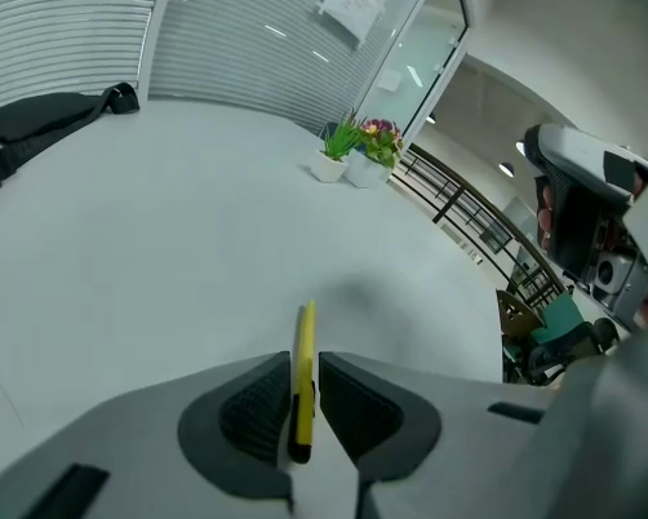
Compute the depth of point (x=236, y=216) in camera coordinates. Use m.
0.178 m
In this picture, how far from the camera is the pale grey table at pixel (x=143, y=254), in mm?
105 mm
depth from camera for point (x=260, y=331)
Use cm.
11.6 cm
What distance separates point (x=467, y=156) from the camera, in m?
4.090 m
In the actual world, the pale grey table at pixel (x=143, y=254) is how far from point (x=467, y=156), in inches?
240.2 in
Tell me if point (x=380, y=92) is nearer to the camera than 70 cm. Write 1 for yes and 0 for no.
0
